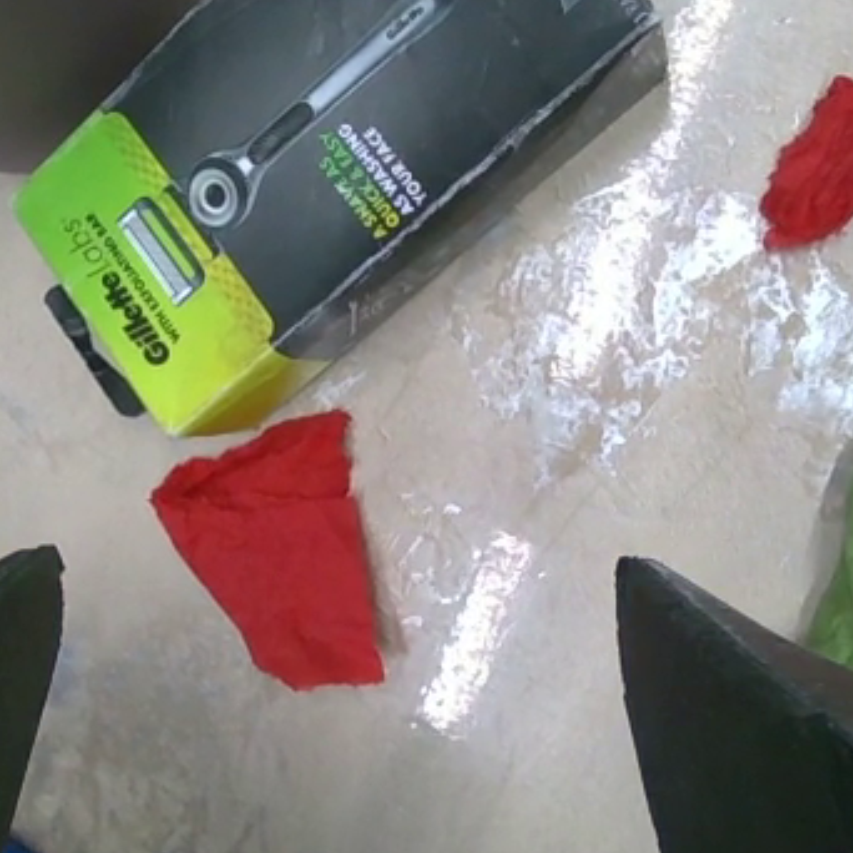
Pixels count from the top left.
[INFO] the red scrap offset from gripper (L/R): left by 1.1 inches
[INFO] claw tip to the black-and-lime box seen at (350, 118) distance: 6.6 inches
[INFO] the red scrap ahead of fingertips along the gripper's axis: 4.2 inches
